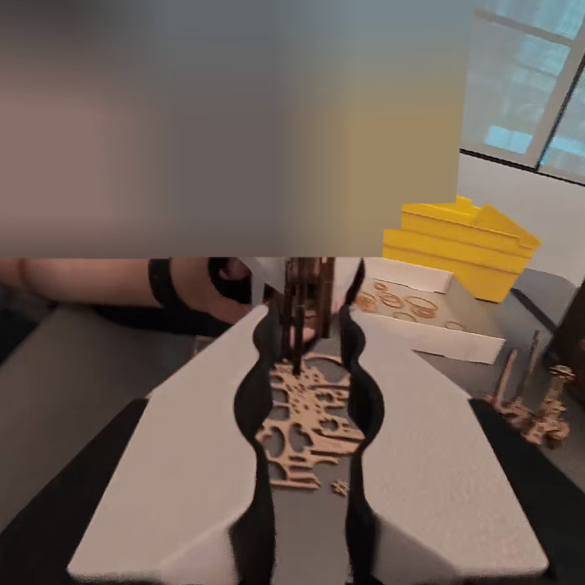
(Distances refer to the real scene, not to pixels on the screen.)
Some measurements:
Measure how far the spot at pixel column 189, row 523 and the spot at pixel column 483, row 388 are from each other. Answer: Roughly 432 millimetres
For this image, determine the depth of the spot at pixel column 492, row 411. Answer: Roughly 86 millimetres
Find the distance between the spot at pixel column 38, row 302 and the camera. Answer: Roughly 1657 millimetres
